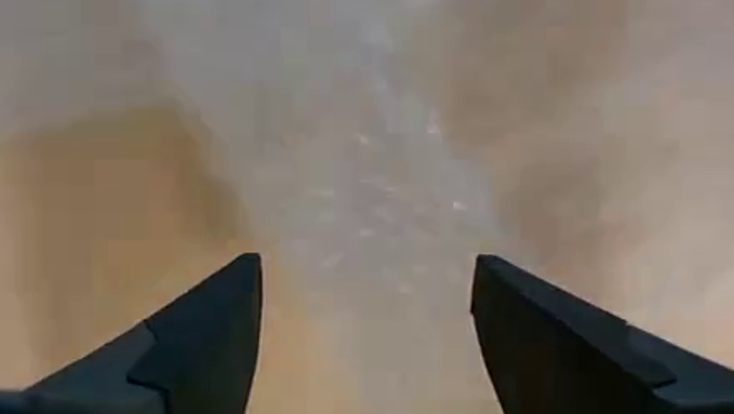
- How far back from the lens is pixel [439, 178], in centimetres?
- 16.1 centimetres
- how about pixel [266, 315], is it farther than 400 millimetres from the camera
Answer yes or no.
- No
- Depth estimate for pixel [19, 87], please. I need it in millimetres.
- 137 millimetres
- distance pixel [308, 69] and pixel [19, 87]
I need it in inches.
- 3.1 inches
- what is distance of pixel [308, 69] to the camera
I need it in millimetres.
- 149 millimetres
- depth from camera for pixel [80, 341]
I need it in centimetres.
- 15.1 centimetres
